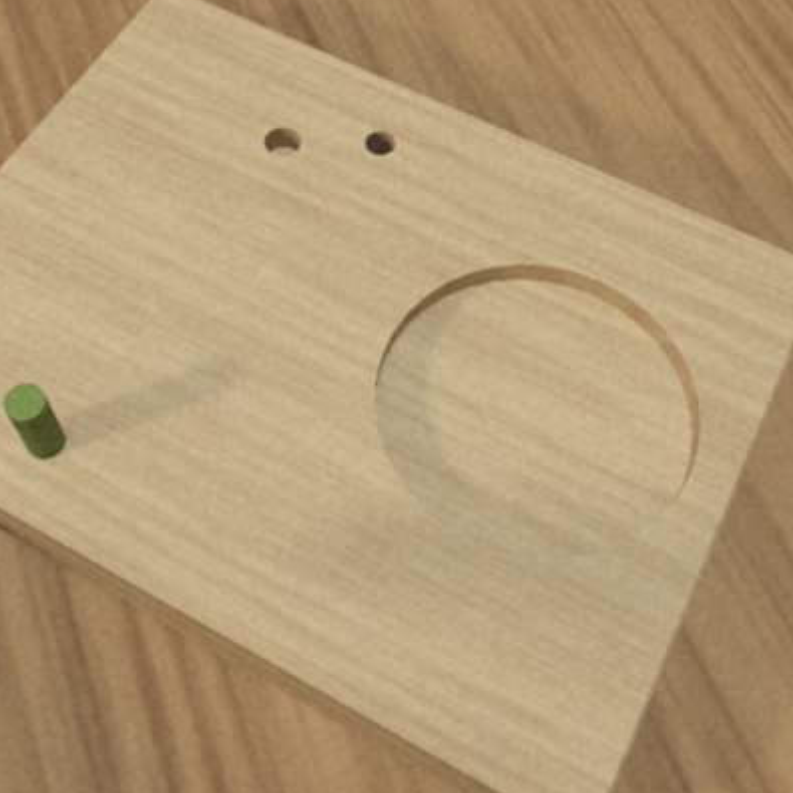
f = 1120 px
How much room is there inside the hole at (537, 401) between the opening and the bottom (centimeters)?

0.4

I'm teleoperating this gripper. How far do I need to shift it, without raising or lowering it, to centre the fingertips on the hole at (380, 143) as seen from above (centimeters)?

8.3

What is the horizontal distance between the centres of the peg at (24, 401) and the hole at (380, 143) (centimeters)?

5.9

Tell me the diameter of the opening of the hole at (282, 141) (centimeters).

0.5

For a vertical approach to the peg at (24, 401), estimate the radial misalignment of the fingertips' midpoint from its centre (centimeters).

4.5

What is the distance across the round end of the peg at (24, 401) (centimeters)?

0.4

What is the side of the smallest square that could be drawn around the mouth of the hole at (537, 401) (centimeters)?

3.9

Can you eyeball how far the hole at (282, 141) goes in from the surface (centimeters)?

0.4

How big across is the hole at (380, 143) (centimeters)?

0.4

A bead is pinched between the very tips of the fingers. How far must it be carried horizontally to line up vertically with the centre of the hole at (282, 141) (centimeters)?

8.2

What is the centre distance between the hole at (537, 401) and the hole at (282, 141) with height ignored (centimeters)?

5.0

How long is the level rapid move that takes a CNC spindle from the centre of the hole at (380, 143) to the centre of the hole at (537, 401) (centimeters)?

4.3

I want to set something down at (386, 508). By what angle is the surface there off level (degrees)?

0

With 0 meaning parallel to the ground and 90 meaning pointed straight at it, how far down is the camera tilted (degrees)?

64

